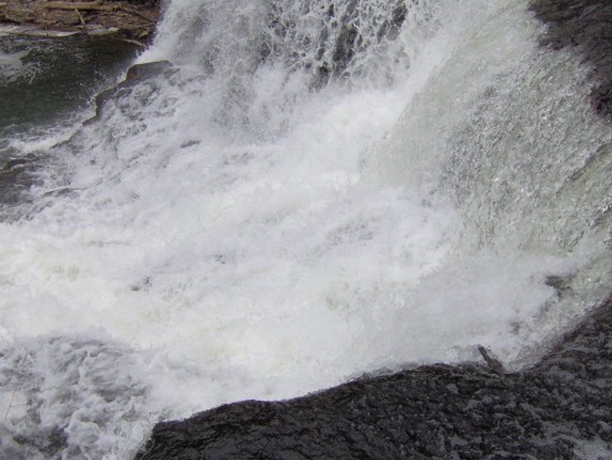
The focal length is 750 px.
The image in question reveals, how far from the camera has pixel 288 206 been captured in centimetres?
637

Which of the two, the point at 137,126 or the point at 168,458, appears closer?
the point at 168,458

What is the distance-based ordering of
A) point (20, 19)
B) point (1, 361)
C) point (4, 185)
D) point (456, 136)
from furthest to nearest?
point (20, 19) → point (4, 185) → point (456, 136) → point (1, 361)

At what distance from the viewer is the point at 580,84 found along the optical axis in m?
5.10

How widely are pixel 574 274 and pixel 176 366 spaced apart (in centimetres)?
241

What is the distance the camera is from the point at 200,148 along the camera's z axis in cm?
755

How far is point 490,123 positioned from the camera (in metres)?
5.58

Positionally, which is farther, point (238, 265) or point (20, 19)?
point (20, 19)

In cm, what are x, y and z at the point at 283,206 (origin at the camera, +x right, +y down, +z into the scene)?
(-19, -20, 639)

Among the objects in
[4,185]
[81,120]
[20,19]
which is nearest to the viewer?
[4,185]

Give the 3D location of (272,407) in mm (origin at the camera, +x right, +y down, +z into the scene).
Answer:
(-151, 803, 3437)

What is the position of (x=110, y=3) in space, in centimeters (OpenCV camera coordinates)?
(-294, -340, 1119)

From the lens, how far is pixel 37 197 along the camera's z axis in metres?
6.87

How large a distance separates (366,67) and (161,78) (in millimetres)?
2771

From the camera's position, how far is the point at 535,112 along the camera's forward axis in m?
5.27

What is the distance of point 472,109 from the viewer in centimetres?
581

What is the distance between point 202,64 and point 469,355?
20.4 feet

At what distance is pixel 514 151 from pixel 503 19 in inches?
63.2

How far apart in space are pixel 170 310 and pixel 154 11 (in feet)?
22.6

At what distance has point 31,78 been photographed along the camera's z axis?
9.42 m

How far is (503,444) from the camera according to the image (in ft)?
10.0

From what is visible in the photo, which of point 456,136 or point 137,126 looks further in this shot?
point 137,126

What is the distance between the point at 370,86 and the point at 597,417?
475cm
